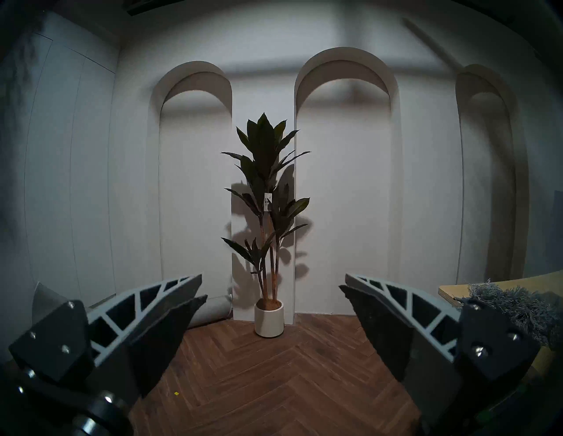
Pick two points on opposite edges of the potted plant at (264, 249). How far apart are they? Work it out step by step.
Real size ≈ 147.8 cm
Edges: (264, 336), (266, 117)
Apparent size = √((266 - 264)² + (336 - 117)²) = 219 px
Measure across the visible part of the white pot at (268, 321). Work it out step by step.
Real size ≈ 21.2 cm
Edges: (254, 320), (283, 319)
Apparent size = √((283 - 254)² + (320 - 319)²) = 29 px
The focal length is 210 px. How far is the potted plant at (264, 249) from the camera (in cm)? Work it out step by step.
Distance from the camera = focal length × real size / apparent size = 210 × 147.8 / 219 = 141.7 cm
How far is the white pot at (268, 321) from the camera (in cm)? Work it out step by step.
Distance from the camera = focal length × real size / apparent size = 210 × 21.2 / 29 = 153.5 cm
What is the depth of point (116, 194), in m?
1.80
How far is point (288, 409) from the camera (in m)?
0.87
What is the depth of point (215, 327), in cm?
160.5
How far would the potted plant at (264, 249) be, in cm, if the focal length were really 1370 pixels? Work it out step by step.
Distance from the camera = focal length × real size / apparent size = 1370 × 147.8 / 219 = 924.6 cm
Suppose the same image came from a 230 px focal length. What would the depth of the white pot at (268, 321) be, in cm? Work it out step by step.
Distance from the camera = focal length × real size / apparent size = 230 × 21.2 / 29 = 168.1 cm
